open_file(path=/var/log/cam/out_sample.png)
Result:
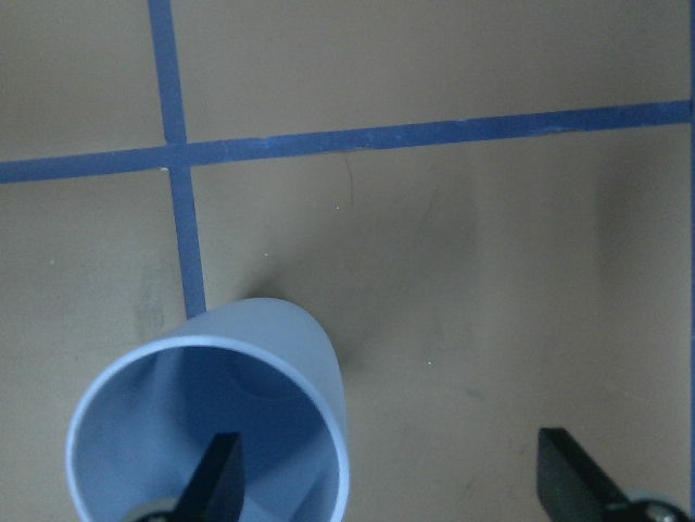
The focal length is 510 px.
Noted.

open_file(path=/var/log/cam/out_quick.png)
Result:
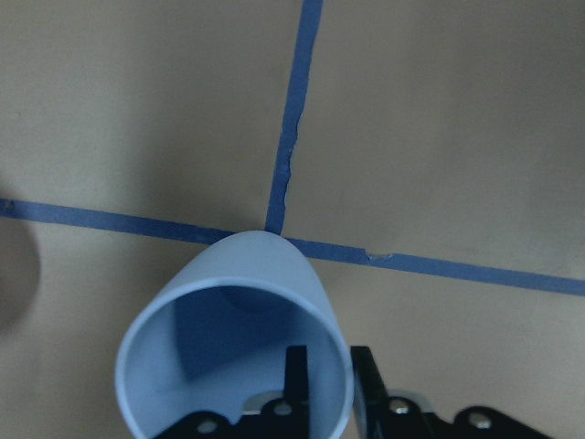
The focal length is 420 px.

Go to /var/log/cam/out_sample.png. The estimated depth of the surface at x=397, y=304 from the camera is 235 millimetres.
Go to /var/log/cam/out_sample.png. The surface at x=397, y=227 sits 231 millimetres from the camera.
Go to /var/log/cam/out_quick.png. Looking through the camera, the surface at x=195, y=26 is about 212 millimetres away.
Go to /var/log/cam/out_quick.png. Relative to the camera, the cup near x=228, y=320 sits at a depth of 233 millimetres.
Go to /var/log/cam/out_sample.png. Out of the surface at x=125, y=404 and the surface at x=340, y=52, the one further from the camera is the surface at x=340, y=52.
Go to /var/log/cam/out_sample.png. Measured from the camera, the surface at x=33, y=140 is 230 millimetres away.
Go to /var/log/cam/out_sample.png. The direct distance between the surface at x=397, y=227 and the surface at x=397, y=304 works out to 36 millimetres.
